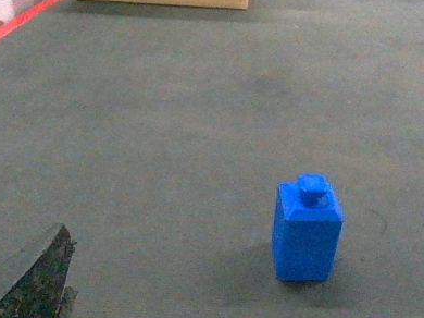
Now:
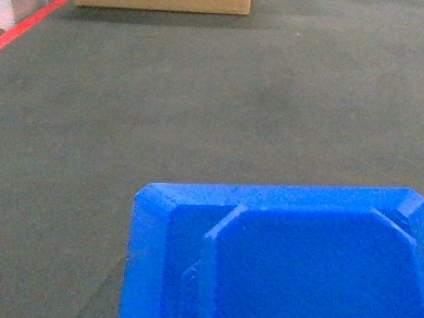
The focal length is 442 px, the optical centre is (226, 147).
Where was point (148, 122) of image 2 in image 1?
[146, 107]
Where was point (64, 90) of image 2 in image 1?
[63, 77]
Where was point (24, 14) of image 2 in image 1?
[23, 7]
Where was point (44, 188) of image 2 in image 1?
[42, 167]
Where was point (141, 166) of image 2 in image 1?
[139, 147]
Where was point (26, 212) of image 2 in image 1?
[24, 189]
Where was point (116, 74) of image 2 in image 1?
[115, 63]
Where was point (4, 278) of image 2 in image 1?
[2, 249]
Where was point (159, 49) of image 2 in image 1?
[157, 40]
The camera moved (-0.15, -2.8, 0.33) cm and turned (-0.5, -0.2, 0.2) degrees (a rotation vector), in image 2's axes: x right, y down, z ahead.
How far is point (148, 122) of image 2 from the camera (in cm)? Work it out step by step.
Same point in image 1: (146, 107)
Lens distortion: small
Without the rotation = (146, 107) rotated by (0.5, 0.2, -0.2) degrees = (147, 103)
Disparity in y = 103 − 122 = -19 px
Pixels from centre = 103 − 147 = -44 px
Depth = (focal length × move down − pixels from centre × move ahead) ÷ disparity = (442 × (-2.8) − (-44) × 0.33) ÷ (-19) = (-1237.6 − (-14.52)) ÷ (-19) = -1223.08 ÷ (-19) = 64.4 cm
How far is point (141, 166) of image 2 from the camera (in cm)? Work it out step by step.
Same point in image 1: (139, 147)
Lens distortion: small
Without the rotation = (139, 147) rotated by (0.5, 0.2, -0.2) degrees = (141, 143)
Disparity in y = 143 − 166 = -23 px
Pixels from centre = 143 − 147 = -4 px
Depth = (focal length × move down − pixels from centre × move ahead) ÷ disparity = (442 × (-2.8) − (-4) × 0.33) ÷ (-23) = (-1237.6 − (-1.32)) ÷ (-23) = -1236.28 ÷ (-23) = 53.8 cm
